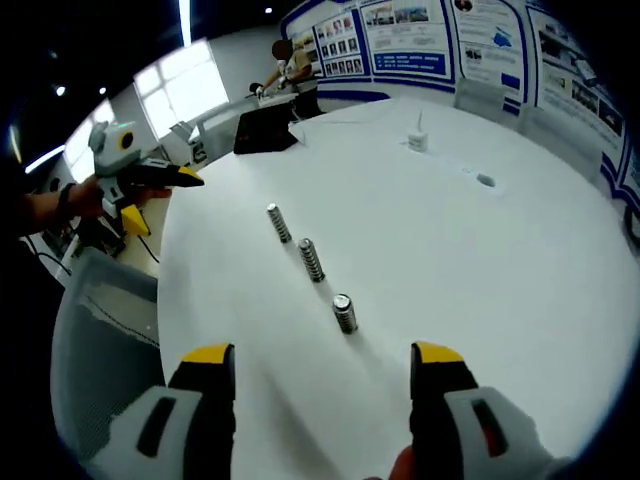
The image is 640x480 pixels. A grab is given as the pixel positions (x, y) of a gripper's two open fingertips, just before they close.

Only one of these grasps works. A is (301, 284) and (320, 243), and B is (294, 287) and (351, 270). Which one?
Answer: A

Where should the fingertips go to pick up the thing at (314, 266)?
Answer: [[295, 269], [328, 256]]

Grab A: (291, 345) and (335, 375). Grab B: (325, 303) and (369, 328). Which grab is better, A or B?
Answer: B

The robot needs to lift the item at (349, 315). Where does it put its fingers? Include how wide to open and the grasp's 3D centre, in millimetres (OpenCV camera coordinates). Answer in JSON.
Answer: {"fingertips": [[323, 323], [366, 311]], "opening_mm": 37, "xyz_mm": [18, 58, 168]}

